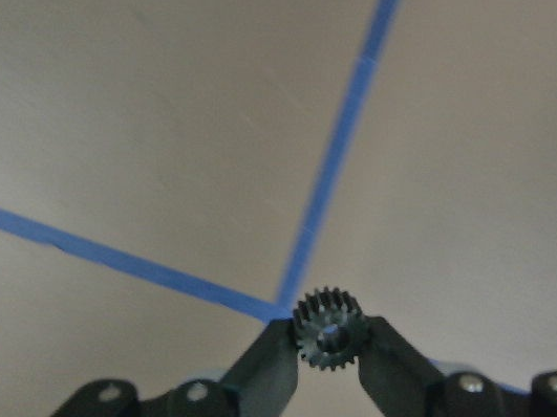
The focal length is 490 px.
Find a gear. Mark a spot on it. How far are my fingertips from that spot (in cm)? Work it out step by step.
Where the fingertips would meet: at (325, 341), depth ~ 16.0 cm
Gear: at (330, 322), depth ~ 13.0 cm
Ahead = object depth - fingertip depth = 13.0 - 16.0 = -3.0 cm
Right of the fingertips ~ -0.1 cm
Down from the fingertips ~ -1.6 cm
Total distance = sqrt(ahead**2 + right**2 + down**2) = sqrt((-3.0)**2 + (-0.1)**2 + (-1.6)**2) = 3.4 cm
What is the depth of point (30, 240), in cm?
23.9
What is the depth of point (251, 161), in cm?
24.1
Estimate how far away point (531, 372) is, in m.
0.258
